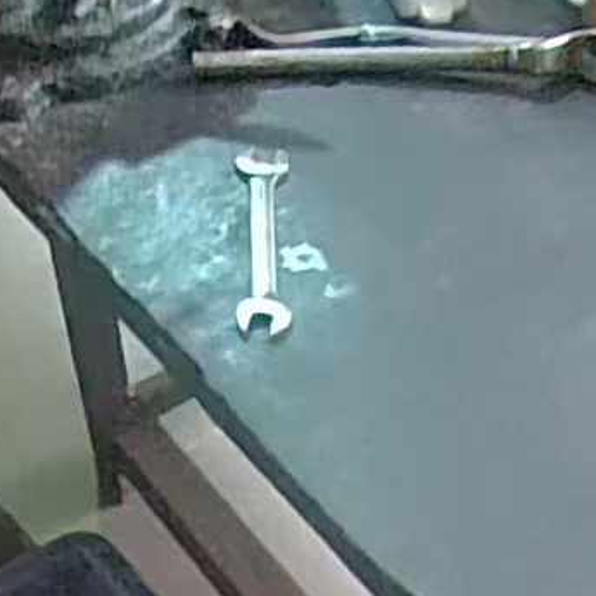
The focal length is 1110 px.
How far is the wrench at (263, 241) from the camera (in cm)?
61.0
